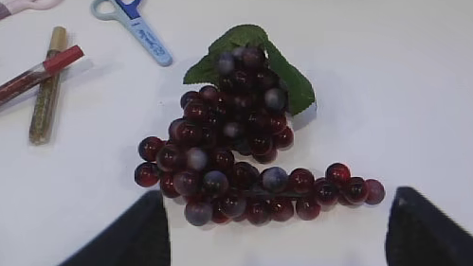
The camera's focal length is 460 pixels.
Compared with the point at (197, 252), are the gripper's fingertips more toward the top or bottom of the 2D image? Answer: top
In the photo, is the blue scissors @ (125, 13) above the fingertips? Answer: yes
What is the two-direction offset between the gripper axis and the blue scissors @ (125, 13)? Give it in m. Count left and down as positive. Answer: (0.146, 0.039)
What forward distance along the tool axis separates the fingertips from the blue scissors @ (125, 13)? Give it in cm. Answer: 37.5
